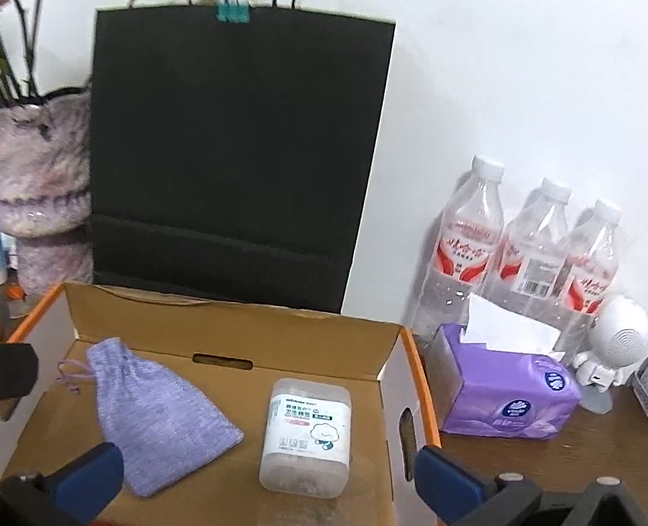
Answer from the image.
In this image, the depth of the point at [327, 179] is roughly 35 centimeters.
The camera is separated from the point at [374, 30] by 30 centimeters.
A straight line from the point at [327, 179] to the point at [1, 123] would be 33 centimeters long.
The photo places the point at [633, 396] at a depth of 50 centimeters.
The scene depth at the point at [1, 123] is 35 centimeters.
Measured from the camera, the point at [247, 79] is 33 centimeters away.
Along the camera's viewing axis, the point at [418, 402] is 33 centimeters out.
